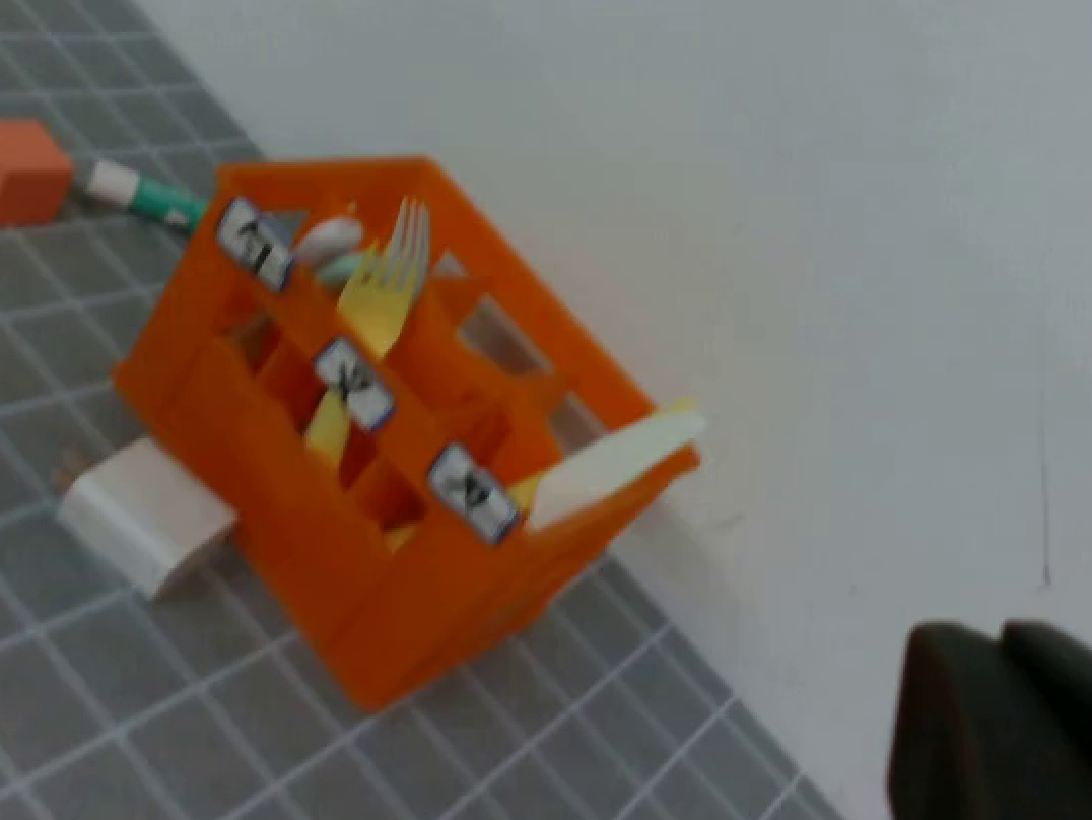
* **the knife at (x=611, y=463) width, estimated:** 2.0 cm
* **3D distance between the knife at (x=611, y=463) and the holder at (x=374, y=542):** 9.5 cm
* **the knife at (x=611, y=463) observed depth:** 45.0 cm
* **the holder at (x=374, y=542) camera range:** 46.4 cm
